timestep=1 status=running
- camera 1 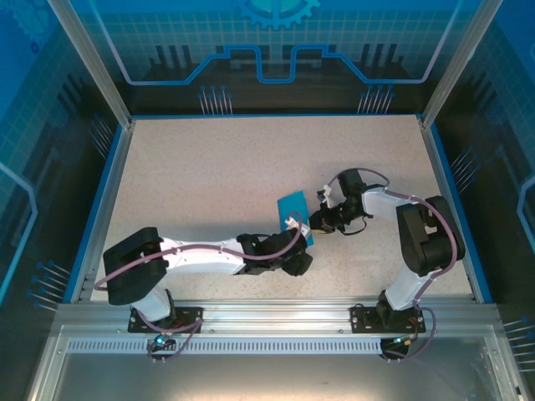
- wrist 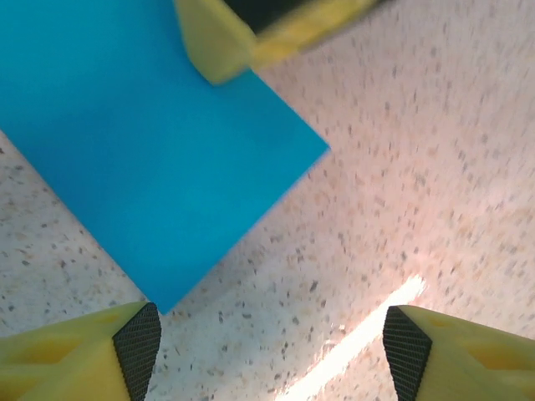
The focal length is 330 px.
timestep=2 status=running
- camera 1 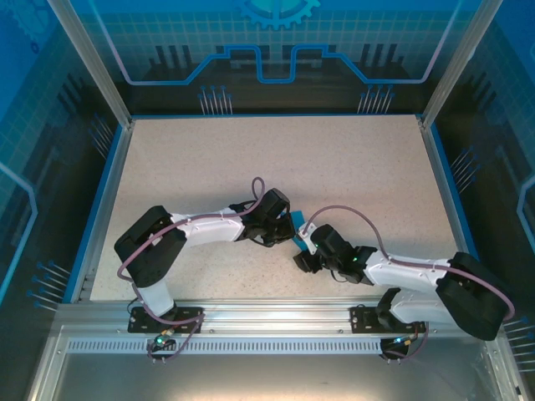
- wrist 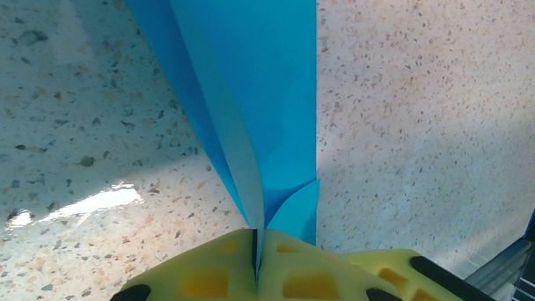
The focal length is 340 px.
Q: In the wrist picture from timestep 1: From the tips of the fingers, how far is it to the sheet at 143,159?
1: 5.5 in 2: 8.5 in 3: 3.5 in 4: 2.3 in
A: 3: 3.5 in
